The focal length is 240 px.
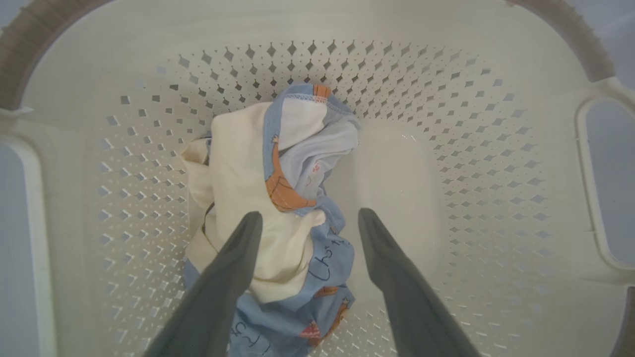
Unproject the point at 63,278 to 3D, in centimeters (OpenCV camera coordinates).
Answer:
(-11.7, 4.0, 10.6)

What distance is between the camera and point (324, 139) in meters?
0.20

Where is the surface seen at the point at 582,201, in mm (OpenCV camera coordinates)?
(164, 6, 143)

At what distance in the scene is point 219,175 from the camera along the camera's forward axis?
0.17m

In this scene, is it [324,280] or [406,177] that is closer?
[324,280]

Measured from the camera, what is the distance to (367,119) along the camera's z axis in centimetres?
24.8

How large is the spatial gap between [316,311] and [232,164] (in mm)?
133

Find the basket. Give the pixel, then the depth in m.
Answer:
(446, 124), 0.226 m

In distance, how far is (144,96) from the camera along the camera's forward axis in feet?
0.46

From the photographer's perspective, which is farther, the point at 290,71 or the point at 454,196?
the point at 454,196

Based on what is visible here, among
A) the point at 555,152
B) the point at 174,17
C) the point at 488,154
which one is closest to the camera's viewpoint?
the point at 174,17

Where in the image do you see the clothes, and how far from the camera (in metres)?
(277,163), 0.157 metres

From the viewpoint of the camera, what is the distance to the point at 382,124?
0.842 ft

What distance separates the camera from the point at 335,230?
0.693 ft

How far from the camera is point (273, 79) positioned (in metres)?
0.17

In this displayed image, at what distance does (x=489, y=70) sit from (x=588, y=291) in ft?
0.52

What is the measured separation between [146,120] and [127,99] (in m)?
0.02

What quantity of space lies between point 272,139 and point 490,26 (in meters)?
0.15

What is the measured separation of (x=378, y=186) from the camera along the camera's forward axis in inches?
10.52
